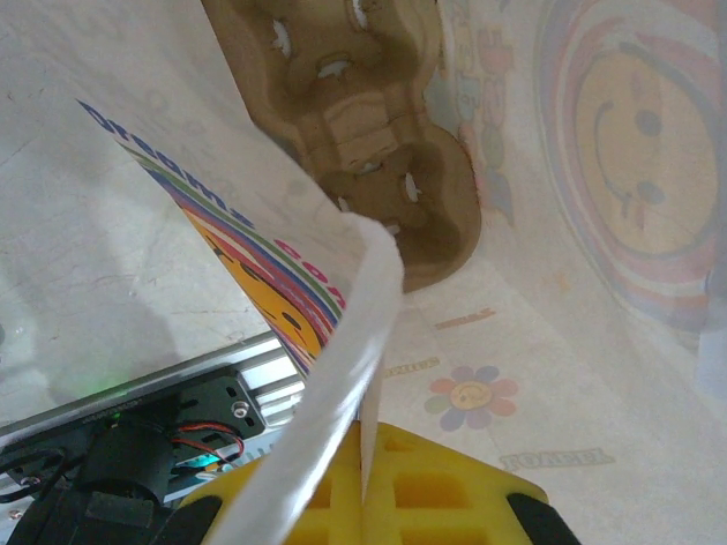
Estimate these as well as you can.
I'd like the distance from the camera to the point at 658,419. Roughly 16.3cm.
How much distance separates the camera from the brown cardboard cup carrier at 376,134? Roughly 25.8cm.
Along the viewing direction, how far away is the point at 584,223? Roughly 19.1cm.
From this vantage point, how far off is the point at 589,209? Roughly 18.6cm.
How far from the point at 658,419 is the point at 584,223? Roughly 8.0cm.
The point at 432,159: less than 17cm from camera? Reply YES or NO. NO.
